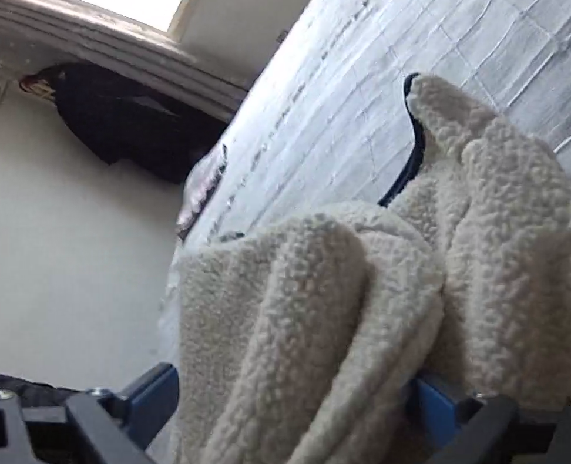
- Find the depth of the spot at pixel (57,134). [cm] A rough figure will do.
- 235 cm.
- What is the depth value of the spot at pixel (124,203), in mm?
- 2327 mm.
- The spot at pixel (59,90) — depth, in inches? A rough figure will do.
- 90 in.
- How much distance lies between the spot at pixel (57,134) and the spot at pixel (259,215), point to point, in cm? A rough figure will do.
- 216 cm.
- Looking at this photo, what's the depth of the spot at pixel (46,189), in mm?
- 2066 mm.
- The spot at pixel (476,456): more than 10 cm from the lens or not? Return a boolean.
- False
